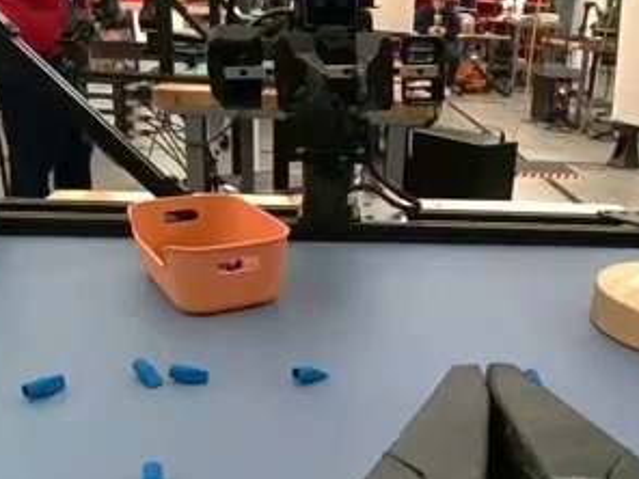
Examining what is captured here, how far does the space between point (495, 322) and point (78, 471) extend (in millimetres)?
315

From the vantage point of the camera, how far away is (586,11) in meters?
4.371

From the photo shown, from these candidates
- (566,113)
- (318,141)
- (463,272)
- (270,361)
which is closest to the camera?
(270,361)

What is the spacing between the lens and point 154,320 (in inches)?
21.56

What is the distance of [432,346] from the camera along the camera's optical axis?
50.5 cm

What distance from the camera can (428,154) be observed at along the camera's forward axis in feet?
8.035

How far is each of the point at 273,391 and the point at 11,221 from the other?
1.442 ft

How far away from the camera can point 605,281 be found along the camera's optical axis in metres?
0.555

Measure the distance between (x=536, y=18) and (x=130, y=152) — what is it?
415.5cm

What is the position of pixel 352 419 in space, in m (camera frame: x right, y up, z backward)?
(0.021, -0.107, -0.416)

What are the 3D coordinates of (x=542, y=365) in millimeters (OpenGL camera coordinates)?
(156, -88, -475)

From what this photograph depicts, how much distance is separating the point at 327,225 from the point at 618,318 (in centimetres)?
33.7

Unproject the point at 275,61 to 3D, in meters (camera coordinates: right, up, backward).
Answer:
(-0.032, 0.136, -0.564)

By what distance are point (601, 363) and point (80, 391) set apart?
1.134ft

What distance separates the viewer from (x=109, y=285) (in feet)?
2.018

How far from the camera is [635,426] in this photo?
0.401 metres

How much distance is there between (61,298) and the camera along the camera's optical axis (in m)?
0.589

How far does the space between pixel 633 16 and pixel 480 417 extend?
48.2 cm

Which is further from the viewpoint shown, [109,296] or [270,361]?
[109,296]

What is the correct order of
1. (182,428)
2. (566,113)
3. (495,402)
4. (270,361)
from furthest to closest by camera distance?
(566,113) > (270,361) > (182,428) > (495,402)

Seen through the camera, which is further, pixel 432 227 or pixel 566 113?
pixel 566 113

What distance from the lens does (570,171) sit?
11.713 ft

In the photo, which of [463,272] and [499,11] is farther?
[499,11]
